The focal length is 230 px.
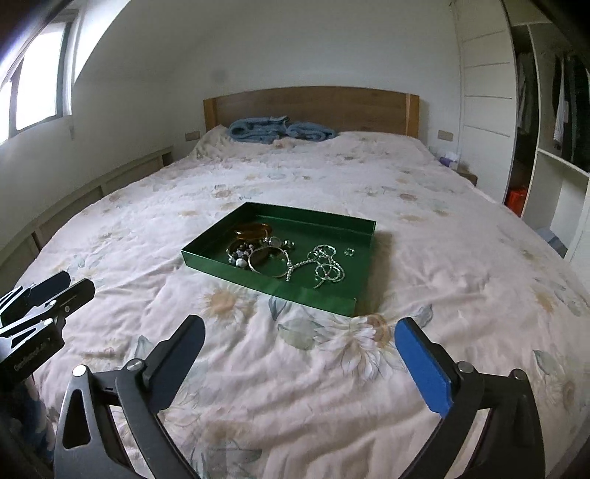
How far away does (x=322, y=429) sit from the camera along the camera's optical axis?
0.526ft

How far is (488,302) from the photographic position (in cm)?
26.0

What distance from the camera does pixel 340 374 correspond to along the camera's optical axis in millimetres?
209

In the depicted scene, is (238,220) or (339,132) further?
(339,132)

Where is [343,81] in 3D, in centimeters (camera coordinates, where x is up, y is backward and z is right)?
(137.7, -144.6, 35.2)

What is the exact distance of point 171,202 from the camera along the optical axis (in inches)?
25.54

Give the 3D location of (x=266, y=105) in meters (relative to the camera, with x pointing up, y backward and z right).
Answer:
(1.189, -1.564, -0.276)

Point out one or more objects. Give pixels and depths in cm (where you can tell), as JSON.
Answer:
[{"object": "shallow green tray", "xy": [266, 286], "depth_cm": 30.8}, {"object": "bed", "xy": [332, 177], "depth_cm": 77.2}, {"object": "bigger brownish hoop", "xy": [267, 262]}, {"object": "wooden headboard", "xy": [313, 107], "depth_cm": 154.0}, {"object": "blue blanket", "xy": [280, 130], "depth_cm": 139.2}, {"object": "amber bangle", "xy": [254, 229]}]

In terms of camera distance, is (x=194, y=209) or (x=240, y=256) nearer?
(x=240, y=256)

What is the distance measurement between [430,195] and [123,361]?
0.84m

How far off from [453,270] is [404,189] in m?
0.43

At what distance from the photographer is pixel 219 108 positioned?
160.2 centimetres

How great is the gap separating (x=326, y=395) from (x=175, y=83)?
248.0cm

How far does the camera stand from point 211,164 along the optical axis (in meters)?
1.14

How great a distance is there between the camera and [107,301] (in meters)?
0.28

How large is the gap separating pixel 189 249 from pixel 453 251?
497 millimetres

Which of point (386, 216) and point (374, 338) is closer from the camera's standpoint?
point (374, 338)

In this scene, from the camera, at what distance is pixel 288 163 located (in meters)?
1.00
